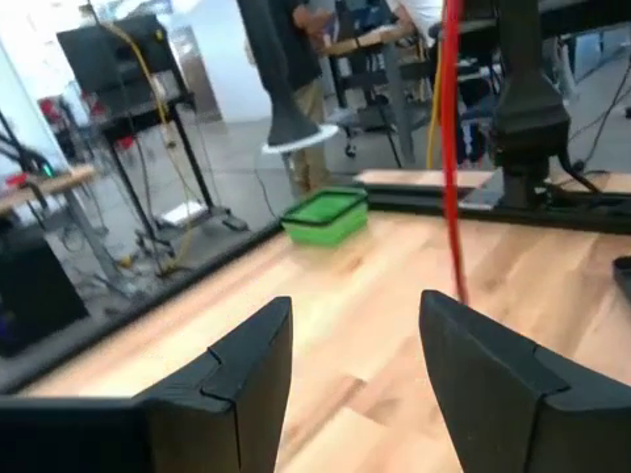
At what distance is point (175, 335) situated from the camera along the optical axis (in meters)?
0.55

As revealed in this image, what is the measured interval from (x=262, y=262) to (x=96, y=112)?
2.44 meters

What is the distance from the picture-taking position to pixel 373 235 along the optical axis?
0.66m

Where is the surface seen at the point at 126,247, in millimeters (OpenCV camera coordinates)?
(-1433, 86, 3219)

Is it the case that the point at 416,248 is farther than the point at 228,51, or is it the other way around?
the point at 228,51

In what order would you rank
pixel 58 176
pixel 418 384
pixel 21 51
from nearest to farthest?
pixel 418 384 < pixel 58 176 < pixel 21 51

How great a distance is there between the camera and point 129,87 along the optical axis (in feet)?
8.68

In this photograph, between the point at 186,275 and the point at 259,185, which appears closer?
the point at 186,275

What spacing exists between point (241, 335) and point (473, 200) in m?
0.60

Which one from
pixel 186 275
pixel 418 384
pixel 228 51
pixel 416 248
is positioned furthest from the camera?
pixel 228 51

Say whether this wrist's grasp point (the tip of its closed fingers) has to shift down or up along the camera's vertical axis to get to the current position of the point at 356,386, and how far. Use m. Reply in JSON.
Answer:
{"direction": "down", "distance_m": 0.117}

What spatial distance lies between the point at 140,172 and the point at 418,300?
11.094 feet

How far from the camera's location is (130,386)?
18.57 inches

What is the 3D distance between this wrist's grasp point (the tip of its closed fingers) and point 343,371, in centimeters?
31.9

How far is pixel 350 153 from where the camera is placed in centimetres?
394.2

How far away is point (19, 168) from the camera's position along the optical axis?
2.66 meters

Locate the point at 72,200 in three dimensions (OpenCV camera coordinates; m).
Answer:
(-1.423, -0.212, 2.480)

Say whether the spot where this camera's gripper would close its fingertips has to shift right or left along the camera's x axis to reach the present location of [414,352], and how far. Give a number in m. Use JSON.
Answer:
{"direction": "right", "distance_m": 0.085}

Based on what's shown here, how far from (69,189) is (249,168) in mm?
2134

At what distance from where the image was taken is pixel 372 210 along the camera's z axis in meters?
0.75

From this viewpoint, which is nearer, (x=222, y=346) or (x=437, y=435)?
(x=222, y=346)

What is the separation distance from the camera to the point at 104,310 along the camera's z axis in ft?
7.97

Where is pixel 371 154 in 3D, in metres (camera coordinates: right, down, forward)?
(0.488, -0.718, 3.745)

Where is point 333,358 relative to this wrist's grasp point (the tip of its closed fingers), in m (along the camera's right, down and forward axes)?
(0.008, 0.103, 0.321)

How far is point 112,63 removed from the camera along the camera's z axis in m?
2.54

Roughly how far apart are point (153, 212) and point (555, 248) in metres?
3.26

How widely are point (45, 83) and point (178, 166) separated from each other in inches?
61.48
